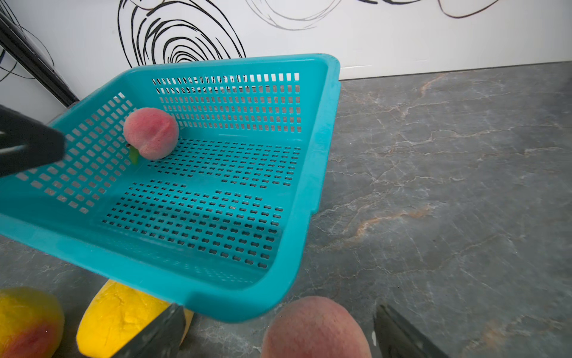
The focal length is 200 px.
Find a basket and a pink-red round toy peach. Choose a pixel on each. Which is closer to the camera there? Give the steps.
Basket: at (189, 225), depth ~ 25.3 cm
Pink-red round toy peach: at (150, 127), depth ~ 29.8 cm
Depths: 25.3 < 29.8
Answer: basket
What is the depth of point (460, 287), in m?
0.171
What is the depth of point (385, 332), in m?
0.083
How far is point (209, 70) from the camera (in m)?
0.289
